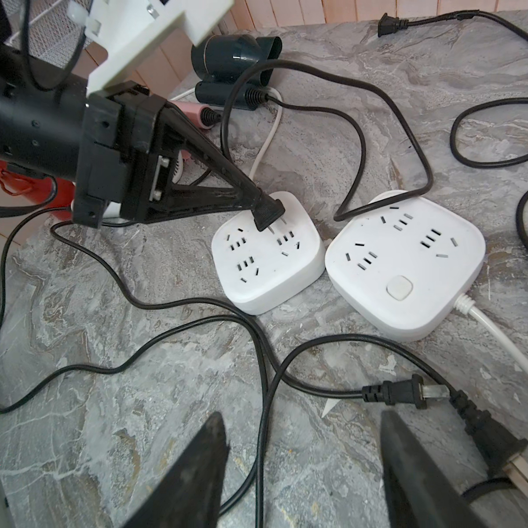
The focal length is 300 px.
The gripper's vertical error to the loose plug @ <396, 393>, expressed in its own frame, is 67 mm down.
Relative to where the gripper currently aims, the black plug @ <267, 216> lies 33 mm left and 10 mm up.
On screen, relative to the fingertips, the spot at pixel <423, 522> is lower.
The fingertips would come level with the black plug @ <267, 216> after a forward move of 166 mm.
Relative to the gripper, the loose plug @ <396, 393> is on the right.
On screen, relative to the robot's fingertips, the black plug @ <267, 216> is higher.
